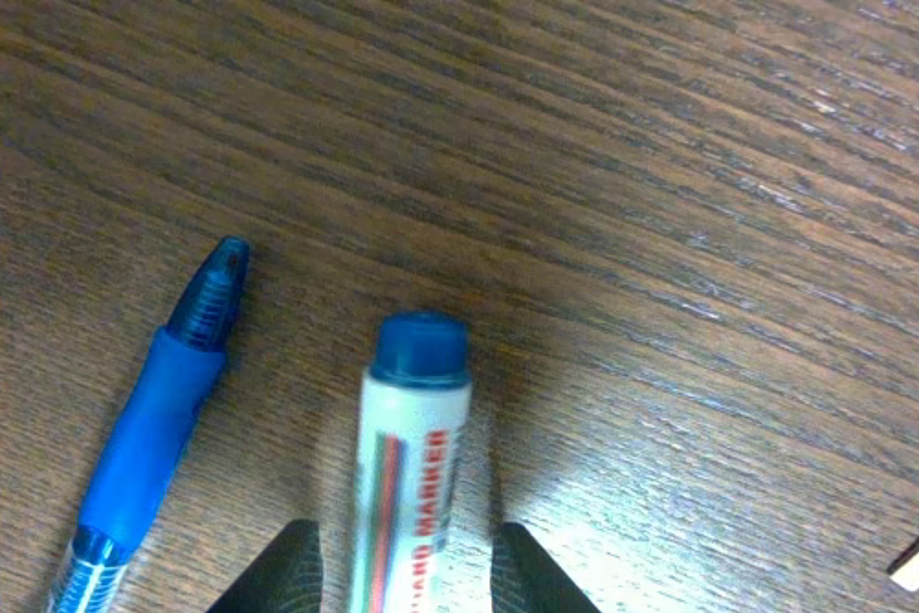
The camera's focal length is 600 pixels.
Query: What's the vertical misalignment between the gripper heading and the blue cap at (419, 360), seen in the wrist cam?
[a] 3.2 centimeters down
[b] 3.2 centimeters up
Result: [b] 3.2 centimeters up
Query: How far is the blue cap at (419, 360) displaced sideways from the gripper fingers?
Result: 0.2 centimeters to the right.
